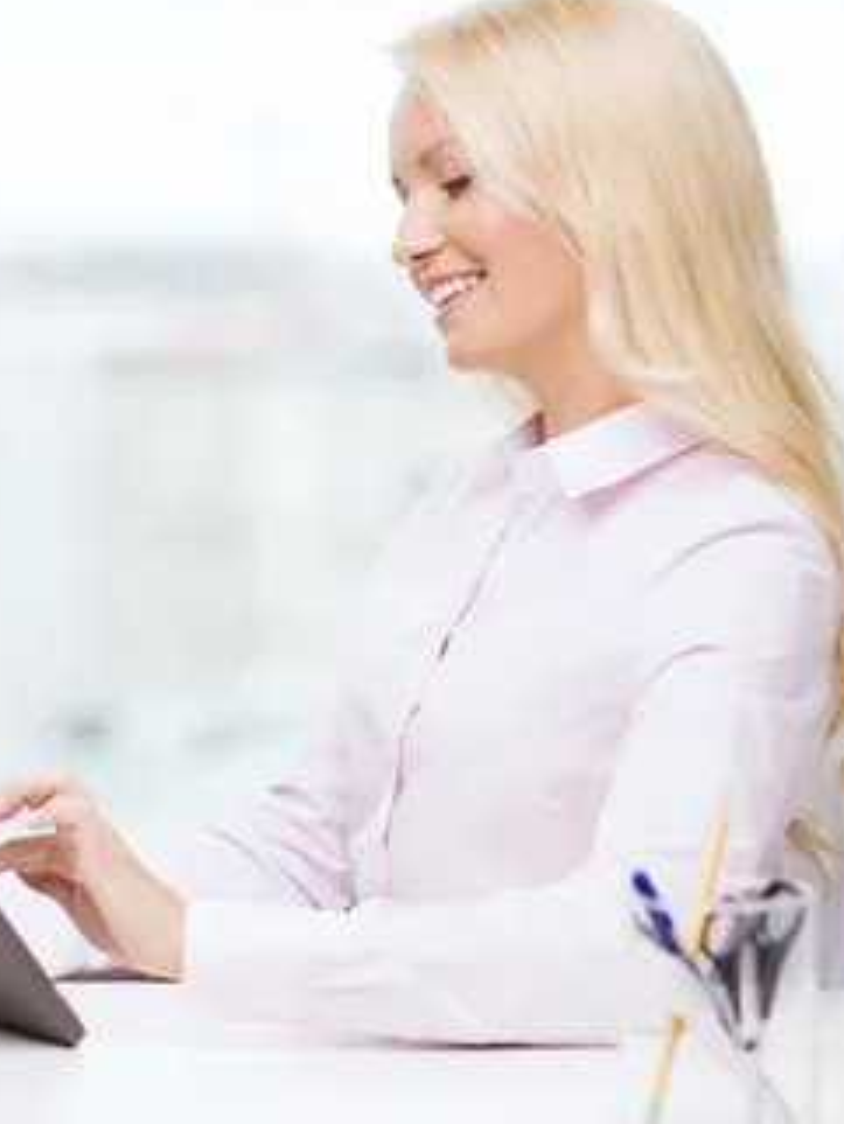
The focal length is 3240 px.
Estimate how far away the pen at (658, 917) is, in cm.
152.8
